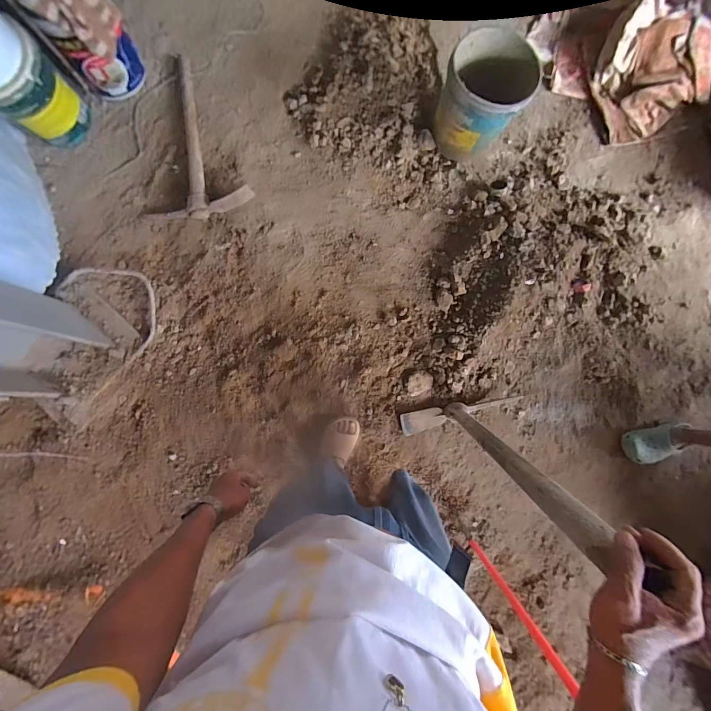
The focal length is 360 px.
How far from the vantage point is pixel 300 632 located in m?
0.263

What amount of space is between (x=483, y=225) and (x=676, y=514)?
1.310 meters

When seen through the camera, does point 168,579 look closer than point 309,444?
Yes

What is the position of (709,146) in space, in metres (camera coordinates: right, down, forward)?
(1.491, -0.881, 1.506)

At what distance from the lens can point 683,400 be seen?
1.404 metres

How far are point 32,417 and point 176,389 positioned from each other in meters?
0.577

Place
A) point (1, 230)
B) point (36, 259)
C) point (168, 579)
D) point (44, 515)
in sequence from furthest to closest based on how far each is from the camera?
point (44, 515) → point (36, 259) → point (1, 230) → point (168, 579)

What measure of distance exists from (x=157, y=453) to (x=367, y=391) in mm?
851

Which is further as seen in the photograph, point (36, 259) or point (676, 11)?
point (676, 11)

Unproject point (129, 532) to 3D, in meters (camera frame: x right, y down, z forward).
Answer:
(-0.865, 0.677, 1.364)

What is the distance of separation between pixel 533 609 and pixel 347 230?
5.275 feet

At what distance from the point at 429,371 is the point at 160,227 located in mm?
1256

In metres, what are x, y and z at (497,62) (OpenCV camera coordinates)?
(0.482, -0.992, 1.210)

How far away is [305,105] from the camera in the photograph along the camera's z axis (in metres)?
1.484

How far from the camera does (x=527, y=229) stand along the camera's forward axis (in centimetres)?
136.6

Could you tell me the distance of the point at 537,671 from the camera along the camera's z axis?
1.271m

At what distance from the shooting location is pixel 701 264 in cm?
147.5

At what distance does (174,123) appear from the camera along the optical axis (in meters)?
1.493

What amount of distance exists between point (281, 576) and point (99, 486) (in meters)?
1.402

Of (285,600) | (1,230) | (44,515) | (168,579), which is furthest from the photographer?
(44,515)

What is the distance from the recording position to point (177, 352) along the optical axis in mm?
1418

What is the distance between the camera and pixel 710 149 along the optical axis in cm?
150.2

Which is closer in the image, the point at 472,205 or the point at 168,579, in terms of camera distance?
the point at 168,579
